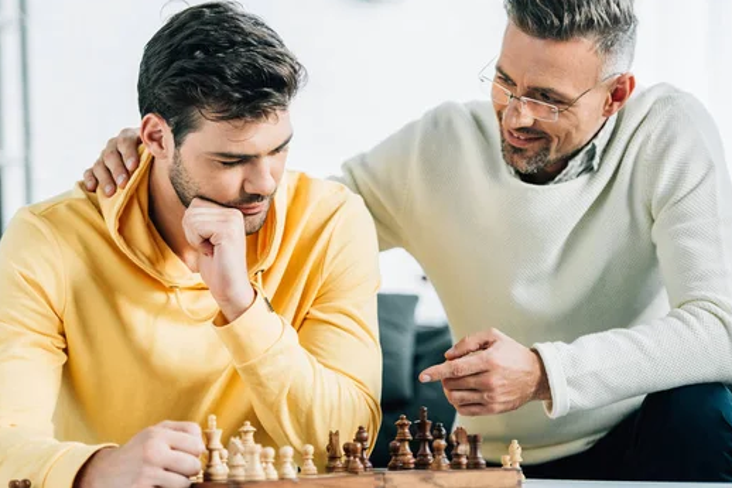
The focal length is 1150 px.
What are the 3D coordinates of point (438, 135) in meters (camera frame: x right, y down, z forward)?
(0.15, -0.22, 2.38)

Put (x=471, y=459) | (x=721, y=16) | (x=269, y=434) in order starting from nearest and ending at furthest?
(x=471, y=459) → (x=269, y=434) → (x=721, y=16)

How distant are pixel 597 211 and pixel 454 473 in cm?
96

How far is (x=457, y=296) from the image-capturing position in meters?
2.32

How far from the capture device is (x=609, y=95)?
223cm

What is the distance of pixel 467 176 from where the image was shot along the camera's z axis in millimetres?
2314

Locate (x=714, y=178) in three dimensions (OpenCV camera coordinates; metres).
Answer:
(0.64, -0.12, 2.14)

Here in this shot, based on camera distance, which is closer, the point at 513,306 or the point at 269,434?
the point at 269,434

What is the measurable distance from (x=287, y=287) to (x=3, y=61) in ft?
9.42

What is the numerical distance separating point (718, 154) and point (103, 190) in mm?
1146

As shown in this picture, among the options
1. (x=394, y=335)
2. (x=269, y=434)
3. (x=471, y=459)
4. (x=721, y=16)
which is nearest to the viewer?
(x=471, y=459)

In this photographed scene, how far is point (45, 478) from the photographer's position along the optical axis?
4.49 feet

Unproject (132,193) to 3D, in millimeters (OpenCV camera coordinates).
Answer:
(-370, -80, 1818)

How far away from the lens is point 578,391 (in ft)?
6.19

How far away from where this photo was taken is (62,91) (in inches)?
175

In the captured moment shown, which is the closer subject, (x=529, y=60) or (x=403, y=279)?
(x=529, y=60)

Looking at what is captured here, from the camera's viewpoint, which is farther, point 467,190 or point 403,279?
point 403,279

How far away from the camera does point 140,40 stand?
4.57 metres

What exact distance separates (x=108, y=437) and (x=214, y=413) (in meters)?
0.17

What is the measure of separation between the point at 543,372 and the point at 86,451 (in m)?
0.79

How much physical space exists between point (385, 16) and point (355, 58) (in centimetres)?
24

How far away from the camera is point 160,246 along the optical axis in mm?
1830

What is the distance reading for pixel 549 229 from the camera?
224cm
